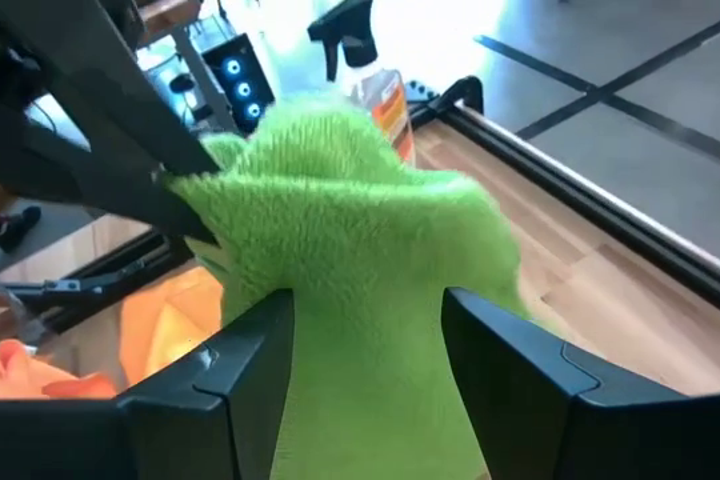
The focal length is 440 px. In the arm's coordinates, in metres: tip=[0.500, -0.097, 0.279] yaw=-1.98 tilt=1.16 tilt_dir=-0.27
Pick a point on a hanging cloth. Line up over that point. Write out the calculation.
Hanging cloth: at (352, 212)
Where the gripper would land: (382, 319)
Error right in the image ~ 0.000 m
Error up in the image ~ 0.012 m
Image right, in the arm's axes = (cos(yaw), sin(yaw)) = (cos(-1.98), sin(-1.98)) = (-0.398, -0.917)
Image up, in the arm's axes = (-sin(yaw), cos(yaw)) = (0.917, -0.398)
Move = error right * image right + error up * image up = 0.000 * (-0.398, -0.917) + 0.012 * (0.917, -0.398) = (0.011, -0.005) m
New position = tip + move = (0.500, -0.097) + (0.011, -0.005) = (0.511, -0.102) m
Length of the move = sqrt(0.011**2 + (-0.005)**2) = 0.012 m
Lined up before the move (within 0.02 m)? 0.012 < 0.02, so yes
